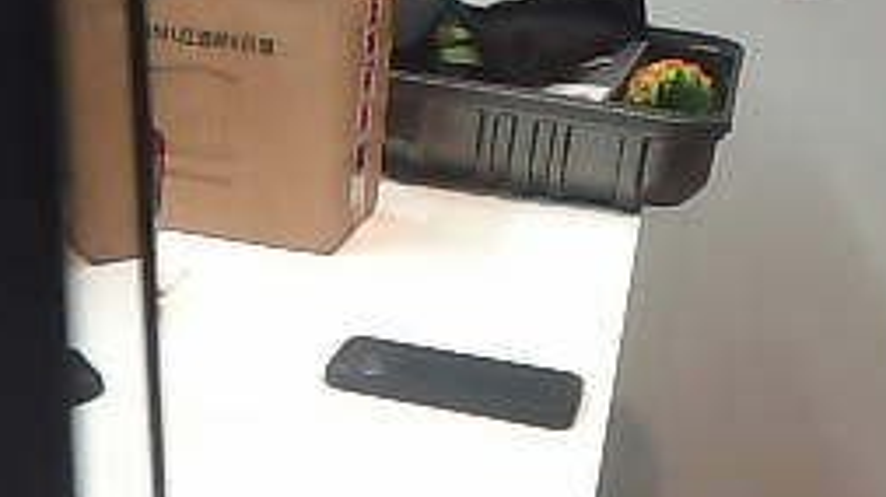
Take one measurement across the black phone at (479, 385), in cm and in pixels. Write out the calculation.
True size ≈ 16.4 cm
Edges: (335, 358), (580, 404)
Size in the image = √((580 − 335)² + (404 − 358)²) = 249 px
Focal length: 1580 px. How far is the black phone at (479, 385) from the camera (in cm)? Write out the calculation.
Distance from the camera = focal length × true size / size in the image = 1580 × 16.4 / 249 = 104.1 cm
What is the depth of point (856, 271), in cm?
220.3
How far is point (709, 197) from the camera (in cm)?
221.9
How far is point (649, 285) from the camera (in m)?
2.277
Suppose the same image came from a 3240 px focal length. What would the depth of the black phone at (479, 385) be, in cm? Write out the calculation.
Distance from the camera = focal length × true size / size in the image = 3240 × 16.4 / 249 = 213.4 cm
